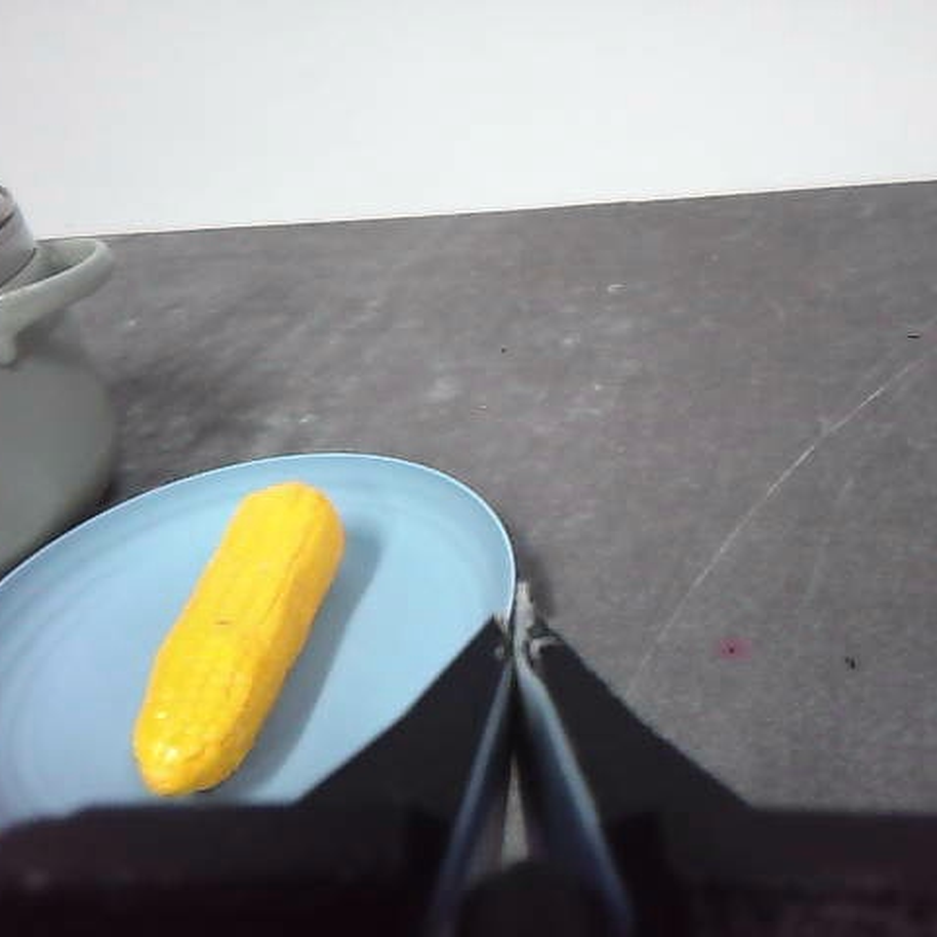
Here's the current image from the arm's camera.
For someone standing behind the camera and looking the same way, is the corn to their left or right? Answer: left
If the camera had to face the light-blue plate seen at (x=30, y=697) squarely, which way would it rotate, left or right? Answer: left
